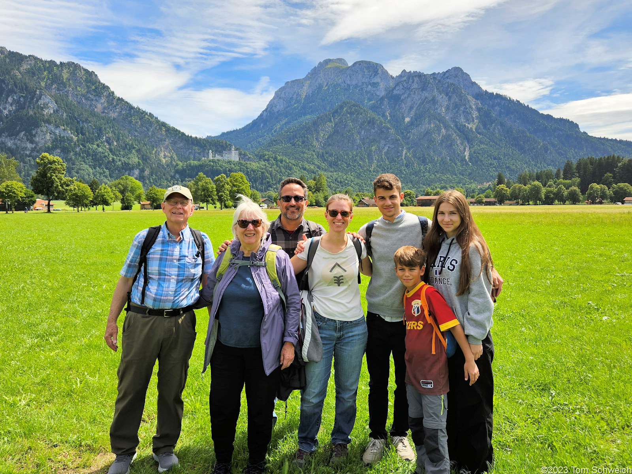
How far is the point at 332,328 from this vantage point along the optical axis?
3.94 metres

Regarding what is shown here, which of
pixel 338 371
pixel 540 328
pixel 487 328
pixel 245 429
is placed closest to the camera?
pixel 487 328

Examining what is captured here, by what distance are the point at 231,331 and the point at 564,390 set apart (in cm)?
588

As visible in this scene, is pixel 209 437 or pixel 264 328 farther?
pixel 209 437

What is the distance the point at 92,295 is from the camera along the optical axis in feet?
38.3

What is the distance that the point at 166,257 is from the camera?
395 cm

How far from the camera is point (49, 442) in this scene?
14.5 ft

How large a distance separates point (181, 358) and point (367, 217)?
49469 millimetres

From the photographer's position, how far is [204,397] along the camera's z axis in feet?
18.9

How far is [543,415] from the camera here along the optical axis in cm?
507

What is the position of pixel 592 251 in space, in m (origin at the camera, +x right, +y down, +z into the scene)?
(16.39, 0.88, 19.56)

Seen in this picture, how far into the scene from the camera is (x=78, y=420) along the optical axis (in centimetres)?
489

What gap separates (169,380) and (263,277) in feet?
5.92

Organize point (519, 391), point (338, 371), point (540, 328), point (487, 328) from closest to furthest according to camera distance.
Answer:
point (487, 328), point (338, 371), point (519, 391), point (540, 328)

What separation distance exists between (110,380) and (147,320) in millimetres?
3344

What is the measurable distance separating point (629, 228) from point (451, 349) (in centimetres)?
3668

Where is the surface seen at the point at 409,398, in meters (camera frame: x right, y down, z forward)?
(1.06, 1.82, 3.72)

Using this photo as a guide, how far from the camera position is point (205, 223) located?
42281 millimetres

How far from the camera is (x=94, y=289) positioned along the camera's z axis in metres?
12.3

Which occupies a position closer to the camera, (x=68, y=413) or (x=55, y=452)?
(x=55, y=452)

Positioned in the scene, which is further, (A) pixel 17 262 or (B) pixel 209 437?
(A) pixel 17 262

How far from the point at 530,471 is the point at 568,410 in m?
1.90

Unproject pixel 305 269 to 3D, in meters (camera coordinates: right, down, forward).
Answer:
(-0.13, 0.41, 4.21)
